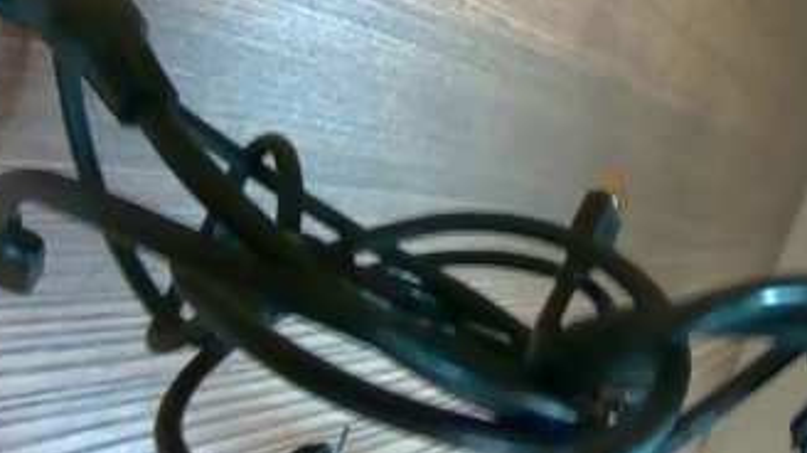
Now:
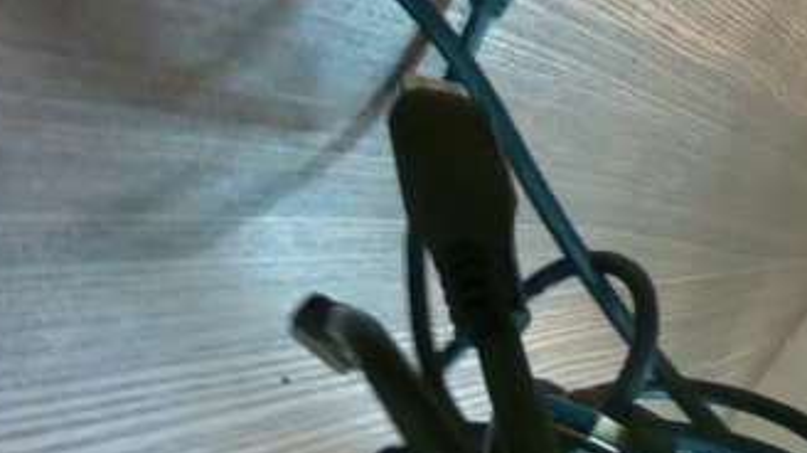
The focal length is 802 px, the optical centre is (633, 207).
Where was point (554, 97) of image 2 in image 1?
[410, 79]
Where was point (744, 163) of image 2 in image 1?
[618, 148]
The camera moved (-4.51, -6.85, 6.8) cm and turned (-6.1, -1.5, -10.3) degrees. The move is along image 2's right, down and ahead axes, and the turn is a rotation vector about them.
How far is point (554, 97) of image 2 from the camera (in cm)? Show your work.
Match in image 1: (410, 79)
Lens distortion: small
Corrected for the turn = (410, 79) rotated by (6.1, 1.5, 10.3) degrees = (462, -46)
Parallax in y = -46 - 97 = -143 px
Pixels from centre = -46 - 207 = -253 px
Depth = (focal length × move down - pixels from centre × move ahead) / parallax = (802 × (-6.85) - (-253) × 6.8) / (-143) = (-5493.7 - (-1720.4)) / (-143) = -3773.3 / (-143) = 26.4 cm
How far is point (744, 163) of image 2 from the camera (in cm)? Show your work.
Match in image 1: (618, 148)
Lens distortion: small
Corrected for the turn = (618, 148) rotated by (6.1, 1.5, 10.3) degrees = (658, 62)
Parallax in y = 62 - 163 = -101 px
Pixels from centre = 62 - 207 = -145 px
Depth = (focal length × move down - pixels from centre × move ahead) / parallax = (802 × (-6.85) - (-145) × 6.8) / (-101) = (-5493.7 - (-986)) / (-101) = -4507.7 / (-101) = 44.6 cm
